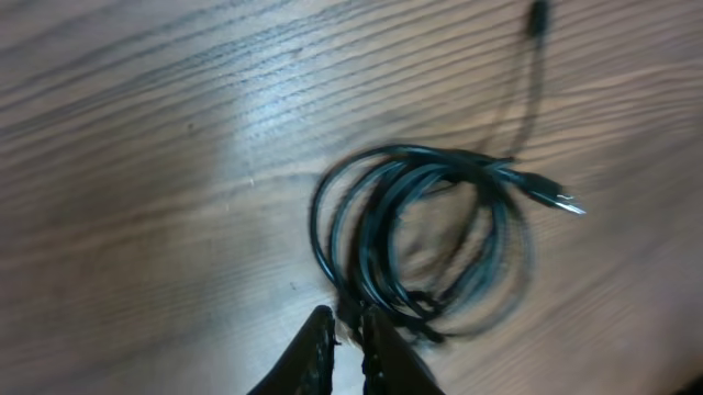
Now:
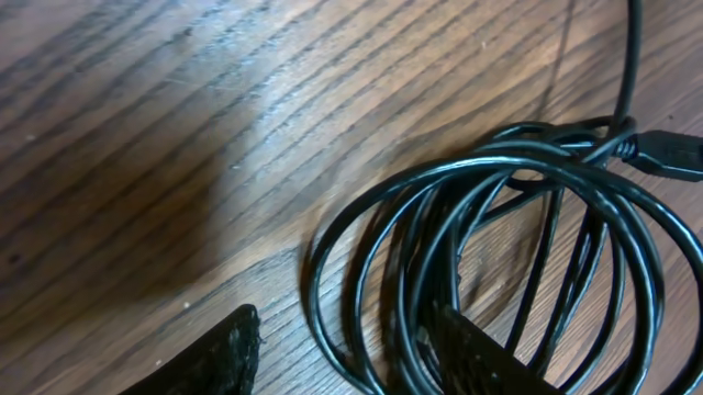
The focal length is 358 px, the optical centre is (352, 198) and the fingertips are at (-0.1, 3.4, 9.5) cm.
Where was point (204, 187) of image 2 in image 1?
[283, 123]
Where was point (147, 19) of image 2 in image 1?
[285, 39]
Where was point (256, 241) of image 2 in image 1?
[297, 162]
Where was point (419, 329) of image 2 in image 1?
[372, 248]
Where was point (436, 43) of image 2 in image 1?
[422, 91]
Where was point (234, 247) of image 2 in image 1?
[285, 160]
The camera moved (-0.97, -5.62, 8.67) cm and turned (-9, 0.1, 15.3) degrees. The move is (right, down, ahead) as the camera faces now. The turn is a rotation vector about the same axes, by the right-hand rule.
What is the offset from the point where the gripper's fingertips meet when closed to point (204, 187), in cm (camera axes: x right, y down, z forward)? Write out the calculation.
Match in image 1: (283, 123)
Lens distortion: small
With the camera's turn undone = (283, 123) rotated by (9, -0.1, -15.3) degrees = (254, 85)
Shift in y = 85 - 187 = -102 px
Pixels from centre = 85 - 198 = -113 px
Depth = (focal length · move down - pixels from centre · move ahead) / shift = (358 · (-5.62) - (-113) · 8.67) / (-102) = (-2011.96 - (-979.71)) / (-102) = -1032.25 / (-102) = 10.1 cm
Right of the camera = (x - centre x) · depth / focal length = (204 - 352) · 10.1 / 358 = -4.2 cm
Down from the camera = (y - centre y) · depth / focal length = (187 - 198) · 10.1 / 358 = -0.3 cm
Offset = (right, down, depth) - fingertips = (-4.2, -0.3, 10.1) - (-0.1, 3.4, 9.5) = (-4.1, -3.7, 0.6) cm
Is that point where the fingertips would close? no
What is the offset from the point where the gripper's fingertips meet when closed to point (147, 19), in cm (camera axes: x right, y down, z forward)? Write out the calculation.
Match in image 1: (285, 39)
Lens distortion: small
With the camera's turn undone = (285, 39) rotated by (9, -0.1, -15.3) degrees = (228, -7)
Shift in x = 228 - 147 = 81 px
Pixels from centre = 228 - 352 = -124 px
Depth = (focal length · move right - pixels from centre · move ahead) / shift = (358 · (-0.97) - (-124) · 8.67) / 81 = (-347.26 - (-1075.08)) / 81 = 727.82 / 81 = 9.0 cm
Right of the camera = (x - centre x) · depth / focal length = (147 - 352) · 9.0 / 358 = -5.2 cm
Down from the camera = (y - centre y) · depth / focal length = (19 - 198) · 9.0 / 358 = -4.5 cm
Offset = (right, down, depth) - fingertips = (-5.2, -4.5, 9.0) - (-0.1, 3.4, 9.5) = (-5.1, -7.9, -0.5) cm
Is that point where the fingertips would close? no
